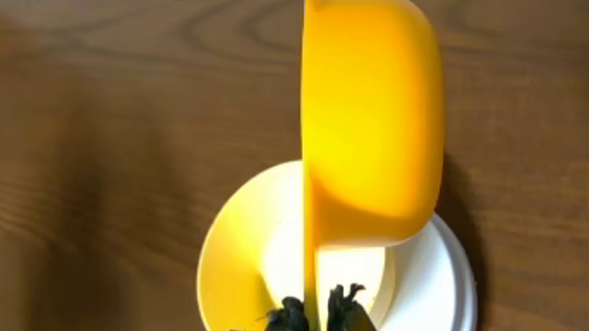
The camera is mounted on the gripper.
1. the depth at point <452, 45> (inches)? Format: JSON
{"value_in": 16.1}
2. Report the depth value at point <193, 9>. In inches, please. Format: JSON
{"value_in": 23.3}
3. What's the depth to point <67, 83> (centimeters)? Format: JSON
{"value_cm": 65.2}
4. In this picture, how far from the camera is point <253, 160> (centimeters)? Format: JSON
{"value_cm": 46.0}
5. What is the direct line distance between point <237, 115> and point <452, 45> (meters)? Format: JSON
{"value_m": 0.190}
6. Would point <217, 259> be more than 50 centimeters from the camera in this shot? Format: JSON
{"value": false}
